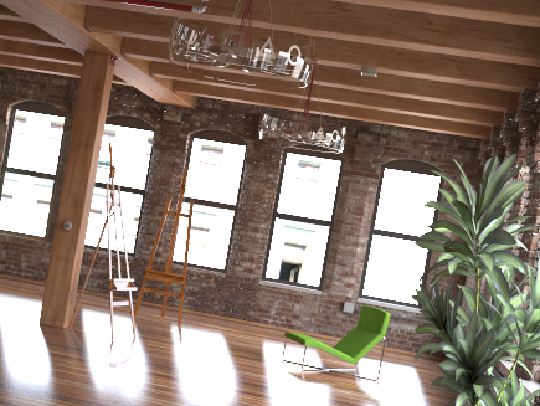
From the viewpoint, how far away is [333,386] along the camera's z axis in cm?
1133

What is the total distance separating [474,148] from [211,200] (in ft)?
13.1

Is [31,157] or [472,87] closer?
[472,87]

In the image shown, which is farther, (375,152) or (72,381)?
(375,152)

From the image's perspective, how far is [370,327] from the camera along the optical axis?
41.6ft

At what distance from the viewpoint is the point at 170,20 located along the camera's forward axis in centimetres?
1056

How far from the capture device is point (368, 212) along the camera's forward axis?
16608 mm

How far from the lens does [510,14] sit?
7319 millimetres

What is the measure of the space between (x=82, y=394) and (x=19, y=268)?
9.19 metres

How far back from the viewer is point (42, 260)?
17090mm

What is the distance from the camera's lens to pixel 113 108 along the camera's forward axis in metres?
17.0

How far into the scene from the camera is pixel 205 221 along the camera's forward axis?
1700 cm

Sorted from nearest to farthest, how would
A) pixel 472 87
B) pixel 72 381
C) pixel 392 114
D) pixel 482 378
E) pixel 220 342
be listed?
pixel 482 378, pixel 72 381, pixel 472 87, pixel 220 342, pixel 392 114

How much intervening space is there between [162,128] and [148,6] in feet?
25.9

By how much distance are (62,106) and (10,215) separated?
6.40 feet

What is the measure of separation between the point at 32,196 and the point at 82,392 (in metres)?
9.40

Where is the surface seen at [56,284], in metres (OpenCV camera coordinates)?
(-2.38, 0.91, 12.08)

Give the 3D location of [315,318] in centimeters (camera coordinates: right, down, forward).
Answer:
(68, 174, 1660)

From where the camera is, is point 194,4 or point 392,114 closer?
point 194,4

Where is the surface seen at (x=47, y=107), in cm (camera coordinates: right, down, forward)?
(-353, -152, 1733)

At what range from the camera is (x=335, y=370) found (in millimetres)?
12699

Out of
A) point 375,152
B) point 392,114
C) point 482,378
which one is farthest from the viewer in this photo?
point 375,152

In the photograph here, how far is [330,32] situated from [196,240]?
8431 millimetres
